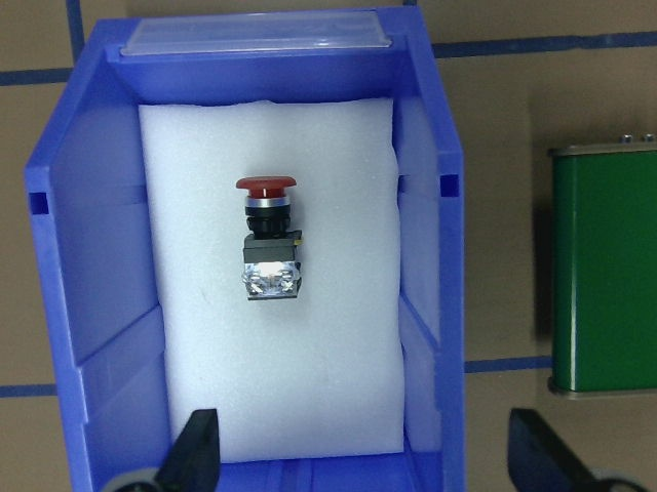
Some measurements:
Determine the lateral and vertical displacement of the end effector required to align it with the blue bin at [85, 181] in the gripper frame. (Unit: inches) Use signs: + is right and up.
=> -5.6, 3.2
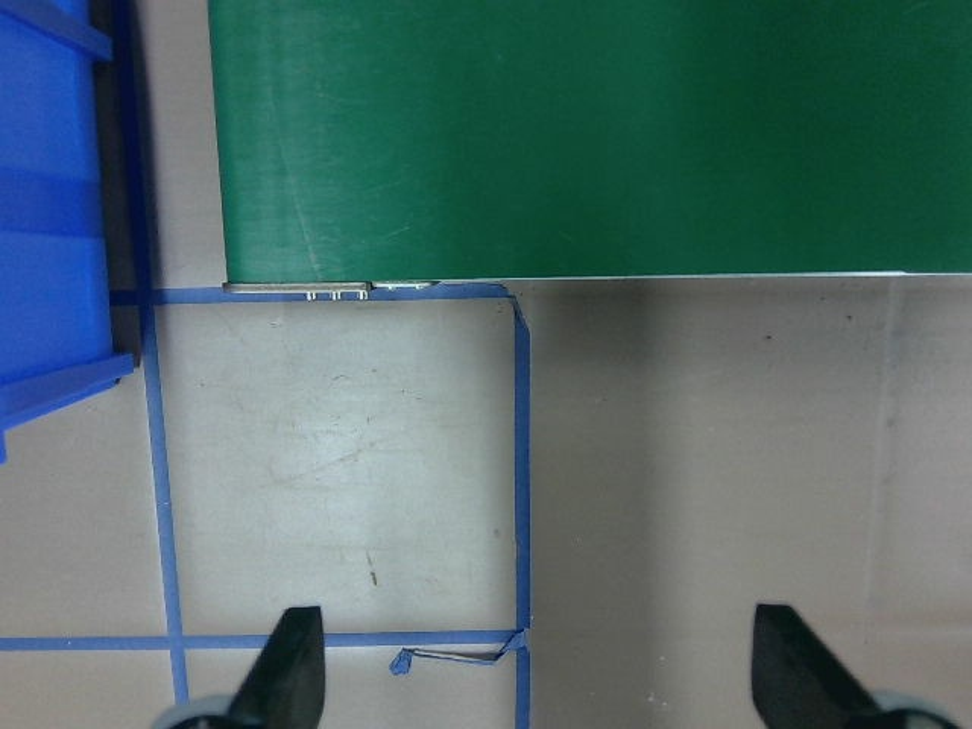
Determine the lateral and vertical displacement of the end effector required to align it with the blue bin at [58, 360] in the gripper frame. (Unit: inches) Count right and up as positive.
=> -10.0, 1.4
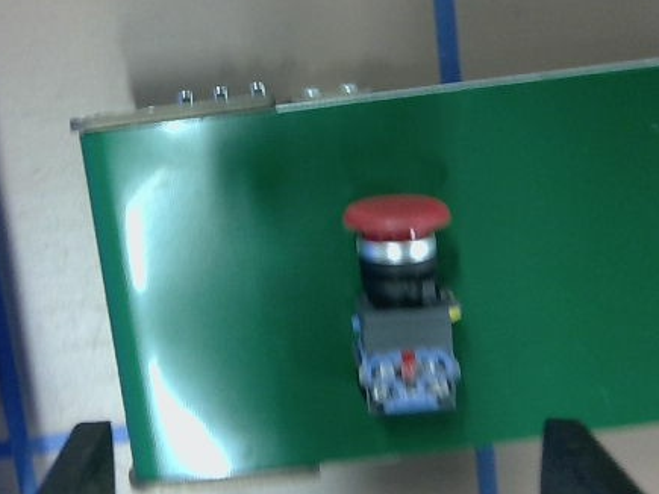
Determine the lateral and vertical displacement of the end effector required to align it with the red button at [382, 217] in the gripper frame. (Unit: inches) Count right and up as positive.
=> 1.0, 1.3
